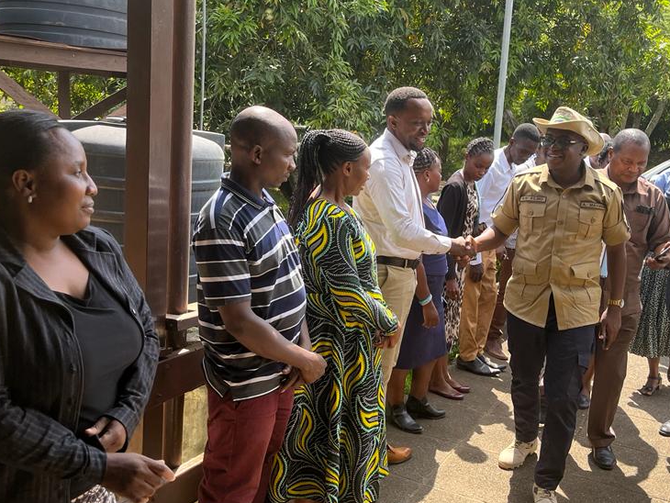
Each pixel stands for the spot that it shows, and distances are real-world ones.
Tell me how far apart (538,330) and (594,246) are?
51 centimetres

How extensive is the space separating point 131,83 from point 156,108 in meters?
0.12

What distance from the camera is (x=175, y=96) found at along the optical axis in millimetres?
2705

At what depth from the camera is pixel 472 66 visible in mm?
12510

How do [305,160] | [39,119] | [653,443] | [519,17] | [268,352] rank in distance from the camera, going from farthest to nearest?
[519,17], [653,443], [305,160], [268,352], [39,119]

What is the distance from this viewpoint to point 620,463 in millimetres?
4218

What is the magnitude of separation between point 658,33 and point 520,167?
34.7 ft

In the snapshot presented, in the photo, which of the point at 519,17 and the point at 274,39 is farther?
the point at 519,17

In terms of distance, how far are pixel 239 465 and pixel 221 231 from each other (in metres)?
0.83

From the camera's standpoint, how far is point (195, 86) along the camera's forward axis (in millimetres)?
9879

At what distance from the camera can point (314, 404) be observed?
3.11 m

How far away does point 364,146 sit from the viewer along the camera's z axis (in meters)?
3.03

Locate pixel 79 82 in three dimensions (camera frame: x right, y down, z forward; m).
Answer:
(-4.46, -2.96, 12.86)

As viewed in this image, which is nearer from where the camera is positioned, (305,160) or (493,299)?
(305,160)

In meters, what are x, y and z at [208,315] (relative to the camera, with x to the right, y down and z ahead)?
(-0.43, 0.22, 2.52)

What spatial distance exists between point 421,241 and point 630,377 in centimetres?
290

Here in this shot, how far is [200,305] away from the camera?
257cm

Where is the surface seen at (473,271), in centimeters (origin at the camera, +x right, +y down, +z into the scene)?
(101, 14, 524)

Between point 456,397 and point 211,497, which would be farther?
point 456,397

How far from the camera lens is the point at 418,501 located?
364 cm

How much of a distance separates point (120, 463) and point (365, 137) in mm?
9071

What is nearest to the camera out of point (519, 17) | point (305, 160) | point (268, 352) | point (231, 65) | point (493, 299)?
point (268, 352)

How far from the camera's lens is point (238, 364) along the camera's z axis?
249cm
